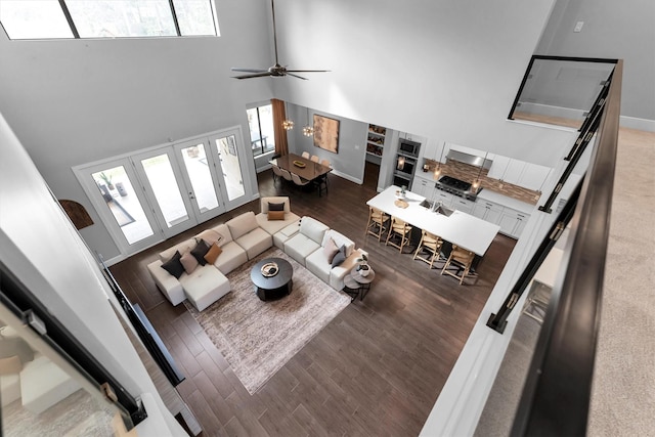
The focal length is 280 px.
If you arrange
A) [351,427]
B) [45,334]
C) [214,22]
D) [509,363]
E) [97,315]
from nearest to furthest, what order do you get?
1. [45,334]
2. [97,315]
3. [509,363]
4. [351,427]
5. [214,22]

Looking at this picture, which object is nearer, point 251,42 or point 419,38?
point 419,38

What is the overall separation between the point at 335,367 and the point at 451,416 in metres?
3.12

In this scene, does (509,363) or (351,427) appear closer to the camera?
(509,363)

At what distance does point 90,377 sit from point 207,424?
3.60m

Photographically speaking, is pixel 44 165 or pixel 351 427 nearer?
pixel 351 427

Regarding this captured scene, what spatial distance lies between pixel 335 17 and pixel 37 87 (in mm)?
5081

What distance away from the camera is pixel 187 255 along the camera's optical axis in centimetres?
528

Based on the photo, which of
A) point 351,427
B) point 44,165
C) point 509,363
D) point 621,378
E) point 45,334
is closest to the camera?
point 45,334

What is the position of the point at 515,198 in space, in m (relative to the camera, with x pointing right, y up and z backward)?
(4.53, 0.49, -6.80)

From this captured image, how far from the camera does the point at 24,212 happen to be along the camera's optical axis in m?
0.94

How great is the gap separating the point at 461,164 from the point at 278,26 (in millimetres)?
5592

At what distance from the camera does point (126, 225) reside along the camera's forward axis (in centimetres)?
630

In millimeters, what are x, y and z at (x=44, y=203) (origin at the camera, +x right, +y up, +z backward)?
(-1750, 95, -1742)

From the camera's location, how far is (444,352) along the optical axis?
15.0 feet

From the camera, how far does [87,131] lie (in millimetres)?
4895

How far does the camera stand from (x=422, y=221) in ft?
20.0

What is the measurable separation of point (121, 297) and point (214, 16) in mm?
5507

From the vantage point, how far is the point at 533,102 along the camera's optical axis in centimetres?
424

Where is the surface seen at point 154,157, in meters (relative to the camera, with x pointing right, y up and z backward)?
(-3.56, 1.26, -5.78)

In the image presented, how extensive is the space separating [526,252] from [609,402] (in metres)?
1.72

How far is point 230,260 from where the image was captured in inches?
224

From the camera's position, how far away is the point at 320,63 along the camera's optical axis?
6121 millimetres
